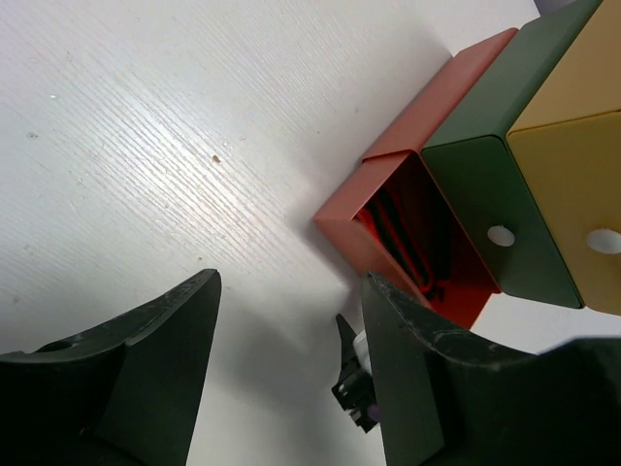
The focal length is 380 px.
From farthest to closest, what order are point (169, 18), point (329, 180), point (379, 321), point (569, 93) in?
point (329, 180)
point (169, 18)
point (569, 93)
point (379, 321)

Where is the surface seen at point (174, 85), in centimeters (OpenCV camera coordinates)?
(-9.7, -11.3, 28.3)

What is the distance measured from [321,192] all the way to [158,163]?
0.145 meters

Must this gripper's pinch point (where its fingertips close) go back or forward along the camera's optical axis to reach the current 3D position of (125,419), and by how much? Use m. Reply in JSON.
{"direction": "back", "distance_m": 0.076}

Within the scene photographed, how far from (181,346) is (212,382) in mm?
224

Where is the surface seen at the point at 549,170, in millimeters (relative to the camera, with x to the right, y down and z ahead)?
(157, -42, 241)

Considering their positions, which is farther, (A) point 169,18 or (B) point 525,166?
(A) point 169,18

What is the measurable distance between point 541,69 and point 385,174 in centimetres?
13.3

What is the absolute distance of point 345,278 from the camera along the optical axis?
1.224 feet

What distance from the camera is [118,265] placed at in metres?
0.269

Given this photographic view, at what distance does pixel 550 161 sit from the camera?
236 millimetres

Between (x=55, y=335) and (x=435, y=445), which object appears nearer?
(x=435, y=445)

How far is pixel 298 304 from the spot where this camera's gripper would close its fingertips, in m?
0.202

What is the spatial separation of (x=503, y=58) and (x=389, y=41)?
113 millimetres

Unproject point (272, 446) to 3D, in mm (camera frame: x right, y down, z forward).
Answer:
(-28, 187, 338)

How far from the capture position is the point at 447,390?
0.061 metres

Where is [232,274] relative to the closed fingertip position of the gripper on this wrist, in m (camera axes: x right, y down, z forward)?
(-0.053, 0.014, 0.163)

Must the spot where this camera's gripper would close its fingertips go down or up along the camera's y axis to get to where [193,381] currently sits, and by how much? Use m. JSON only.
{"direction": "down", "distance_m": 0.028}

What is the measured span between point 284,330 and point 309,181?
13.6 centimetres

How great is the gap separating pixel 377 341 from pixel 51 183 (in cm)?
23.7

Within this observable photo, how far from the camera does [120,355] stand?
0.071m

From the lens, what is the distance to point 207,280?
0.132m

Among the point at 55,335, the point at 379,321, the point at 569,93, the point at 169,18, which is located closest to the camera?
the point at 379,321

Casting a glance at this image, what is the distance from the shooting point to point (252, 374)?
32.5cm

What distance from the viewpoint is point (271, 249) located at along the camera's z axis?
330 millimetres

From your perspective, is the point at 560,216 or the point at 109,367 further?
the point at 560,216

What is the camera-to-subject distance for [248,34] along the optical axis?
0.312m
